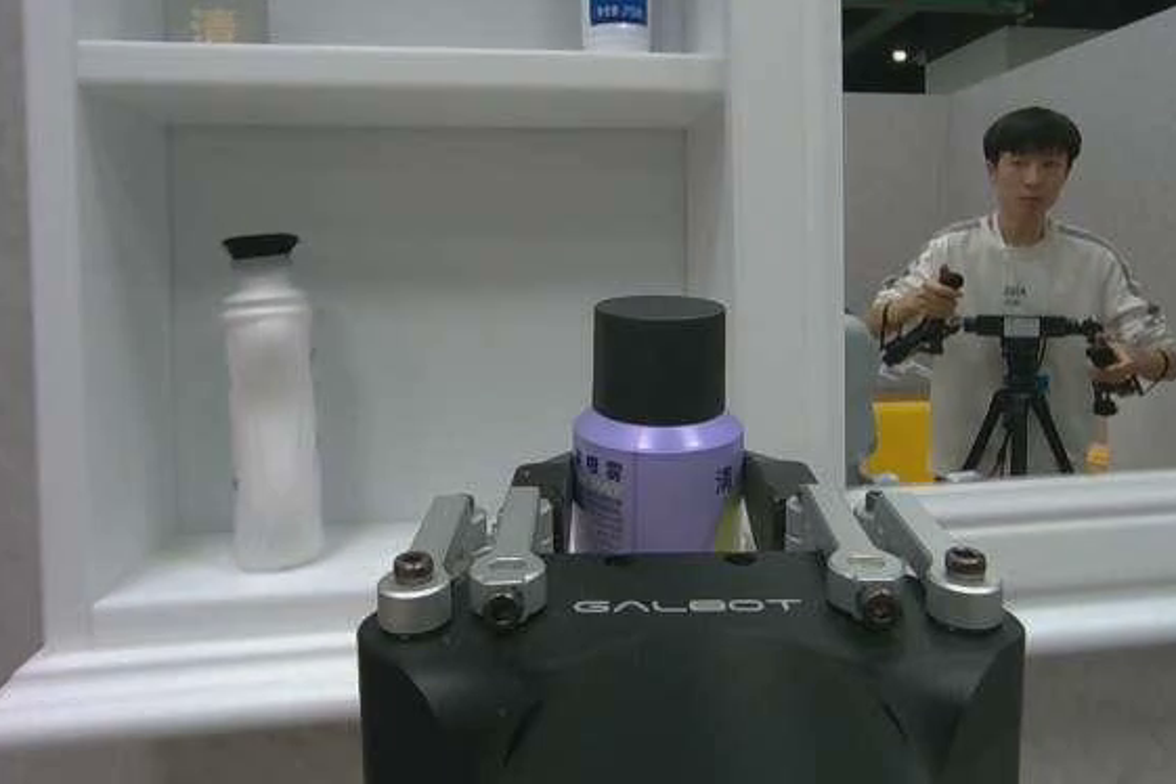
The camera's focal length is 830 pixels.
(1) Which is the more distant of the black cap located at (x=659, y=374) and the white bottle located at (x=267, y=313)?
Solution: white bottle
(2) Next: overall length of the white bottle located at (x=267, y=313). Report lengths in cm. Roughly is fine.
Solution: 15
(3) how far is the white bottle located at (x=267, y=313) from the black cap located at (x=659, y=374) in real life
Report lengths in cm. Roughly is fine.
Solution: 22
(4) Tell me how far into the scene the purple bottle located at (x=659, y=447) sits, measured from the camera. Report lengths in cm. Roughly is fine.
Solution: 20
